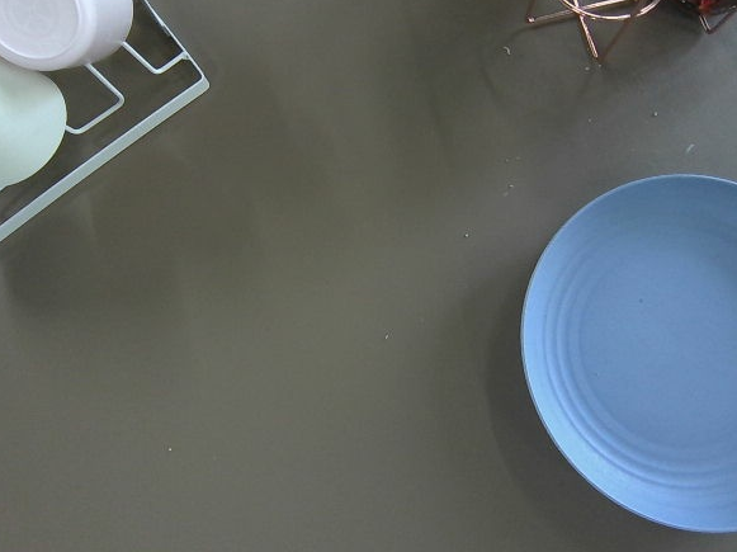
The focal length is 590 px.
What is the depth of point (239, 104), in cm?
44.0
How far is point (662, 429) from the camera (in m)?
0.388
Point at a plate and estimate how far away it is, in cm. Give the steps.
Position in the image: (651, 326)
Edges: (650, 178), (650, 519)
Size in the image = 519 - 178 = 341 px
Physical size ≈ 21.6 cm
Distance = focal length × physical size / size in the image = 590 × 21.6 / 341 = 37.4 cm
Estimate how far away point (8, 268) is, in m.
0.420
